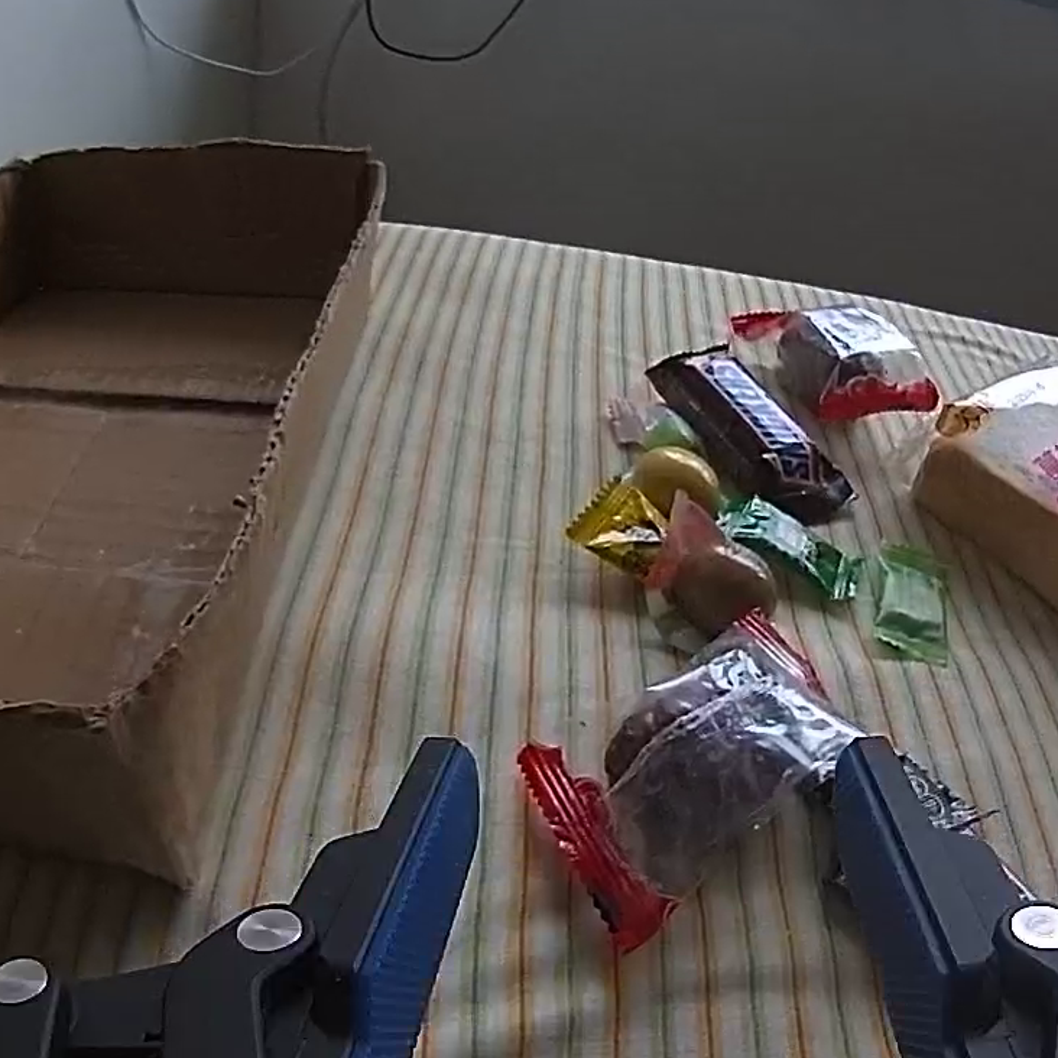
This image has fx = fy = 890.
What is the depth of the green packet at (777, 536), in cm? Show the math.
True size ≈ 4.6 cm
Opposite edges: (730, 507), (856, 586)
Size in the image = √((856 − 730)² + (586 − 507)²) = 149 px
Distance = focal length × true size / size in the image = 890 × 4.6 / 149 = 27.5 cm
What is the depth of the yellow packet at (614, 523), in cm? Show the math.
True size ≈ 2.5 cm
Opposite edges: (589, 500), (654, 560)
Size in the image = √((654 − 589)² + (560 − 500)²) = 88 px
Distance = focal length × true size / size in the image = 890 × 2.5 / 88 = 25.3 cm
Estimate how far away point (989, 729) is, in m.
0.230
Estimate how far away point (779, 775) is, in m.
0.181
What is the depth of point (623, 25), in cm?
65.5
